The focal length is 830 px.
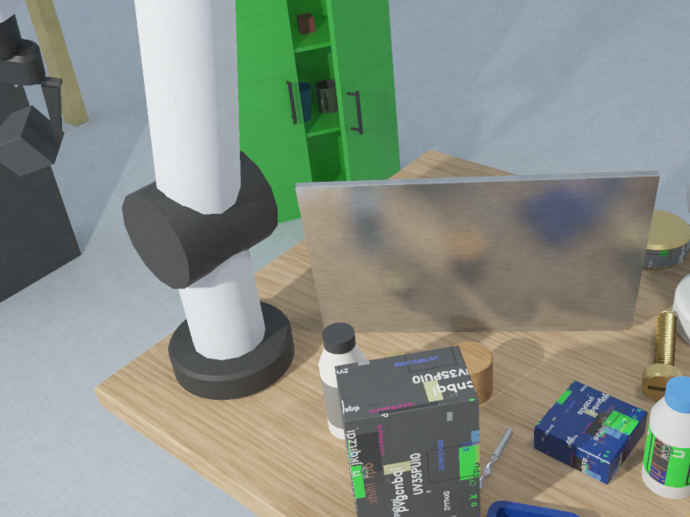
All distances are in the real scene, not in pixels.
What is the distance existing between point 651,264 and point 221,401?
1.702 feet

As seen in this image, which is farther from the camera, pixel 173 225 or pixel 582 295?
pixel 582 295

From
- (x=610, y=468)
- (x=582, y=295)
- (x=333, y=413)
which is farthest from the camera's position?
(x=582, y=295)

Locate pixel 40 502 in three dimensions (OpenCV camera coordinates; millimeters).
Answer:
(-630, 505, 1726)

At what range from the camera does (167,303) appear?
2.242 metres

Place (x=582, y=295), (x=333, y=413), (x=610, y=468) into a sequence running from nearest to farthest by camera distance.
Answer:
1. (x=610, y=468)
2. (x=333, y=413)
3. (x=582, y=295)

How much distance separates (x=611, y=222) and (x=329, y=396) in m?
0.316

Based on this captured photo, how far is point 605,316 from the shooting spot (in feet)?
2.916

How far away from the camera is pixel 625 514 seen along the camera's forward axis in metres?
0.714

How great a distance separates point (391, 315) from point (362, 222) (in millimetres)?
140

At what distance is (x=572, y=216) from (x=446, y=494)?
29.3cm

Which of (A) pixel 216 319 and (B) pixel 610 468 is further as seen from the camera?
(A) pixel 216 319

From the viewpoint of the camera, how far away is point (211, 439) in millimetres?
833

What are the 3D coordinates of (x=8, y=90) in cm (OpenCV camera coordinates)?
(-86.4, -43.0, 214.2)

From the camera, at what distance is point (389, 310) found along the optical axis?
2.994 ft

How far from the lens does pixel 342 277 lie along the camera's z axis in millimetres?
882

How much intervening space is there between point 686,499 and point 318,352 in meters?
0.396

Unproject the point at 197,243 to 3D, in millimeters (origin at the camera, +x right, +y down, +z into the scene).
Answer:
(-135, -14, 763)

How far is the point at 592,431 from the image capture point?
755mm

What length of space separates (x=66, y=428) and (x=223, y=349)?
3.868 feet

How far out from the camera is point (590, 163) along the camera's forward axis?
2.619m

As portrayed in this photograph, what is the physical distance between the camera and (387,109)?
7.790 ft
